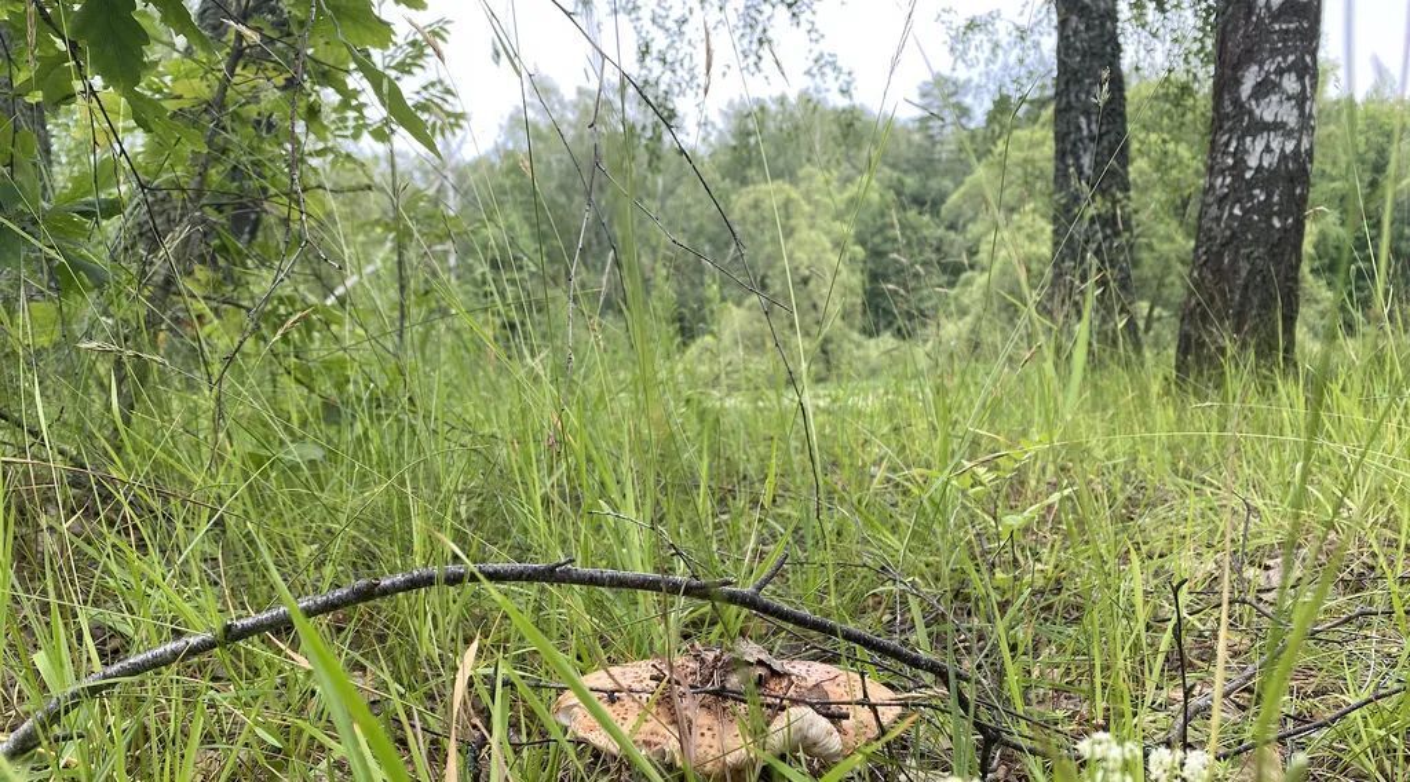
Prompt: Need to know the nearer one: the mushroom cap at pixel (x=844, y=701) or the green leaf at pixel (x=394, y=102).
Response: the mushroom cap

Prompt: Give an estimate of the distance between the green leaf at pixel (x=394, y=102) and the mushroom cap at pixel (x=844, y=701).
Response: 389 millimetres

